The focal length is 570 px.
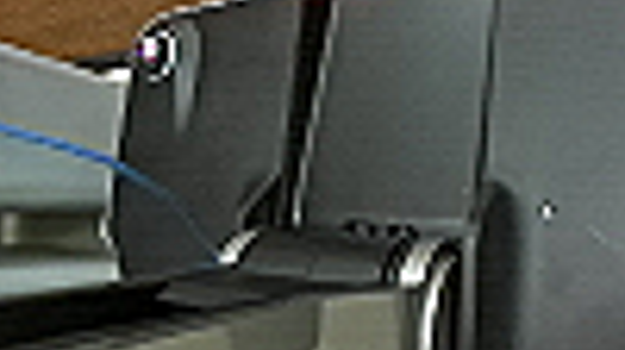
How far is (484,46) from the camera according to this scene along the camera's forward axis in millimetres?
472

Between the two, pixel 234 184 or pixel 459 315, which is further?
pixel 234 184

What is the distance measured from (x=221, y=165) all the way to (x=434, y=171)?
0.705 feet

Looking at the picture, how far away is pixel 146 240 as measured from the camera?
608mm

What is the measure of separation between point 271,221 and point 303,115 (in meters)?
0.11

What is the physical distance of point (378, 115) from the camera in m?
0.52

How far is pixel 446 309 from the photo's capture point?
0.36 m

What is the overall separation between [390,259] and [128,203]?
0.36m

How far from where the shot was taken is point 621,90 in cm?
38.5

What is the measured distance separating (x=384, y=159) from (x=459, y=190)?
0.08m

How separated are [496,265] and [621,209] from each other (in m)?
0.09

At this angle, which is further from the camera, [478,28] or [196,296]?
[478,28]

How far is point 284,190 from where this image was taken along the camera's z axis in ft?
1.77

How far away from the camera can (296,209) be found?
21.29 inches

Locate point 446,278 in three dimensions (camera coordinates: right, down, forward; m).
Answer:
(0.088, 0.067, 0.358)

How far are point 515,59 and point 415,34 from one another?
0.381 feet

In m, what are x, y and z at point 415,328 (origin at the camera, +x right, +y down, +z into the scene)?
(0.065, 0.096, 0.345)

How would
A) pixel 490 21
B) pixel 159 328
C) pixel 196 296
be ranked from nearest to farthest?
pixel 159 328 < pixel 196 296 < pixel 490 21

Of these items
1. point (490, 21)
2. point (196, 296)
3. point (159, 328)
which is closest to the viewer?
point (159, 328)

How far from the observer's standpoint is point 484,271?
0.40m

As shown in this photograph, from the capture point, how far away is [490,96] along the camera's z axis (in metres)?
0.43

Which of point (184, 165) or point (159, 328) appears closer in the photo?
point (159, 328)

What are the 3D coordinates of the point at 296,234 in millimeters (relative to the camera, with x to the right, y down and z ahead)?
(-10, 43, 411)
